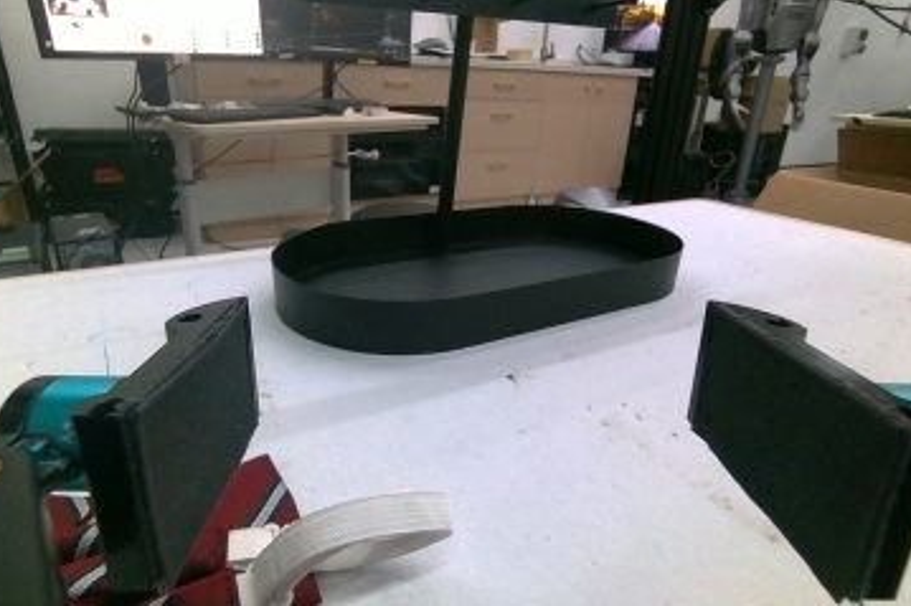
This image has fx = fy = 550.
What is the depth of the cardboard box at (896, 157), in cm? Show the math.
True size ≈ 13.6 cm
Endpoints: (895, 175), (898, 130)
Size in the image = sqrt((898 - 895)^2 + (175 - 130)^2) = 45 px
Depth = focal length * true size / size in the image = 550 * 13.6 / 45 = 166.2 cm
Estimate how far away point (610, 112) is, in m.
3.45
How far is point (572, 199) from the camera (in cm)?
256.6
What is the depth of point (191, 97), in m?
2.32
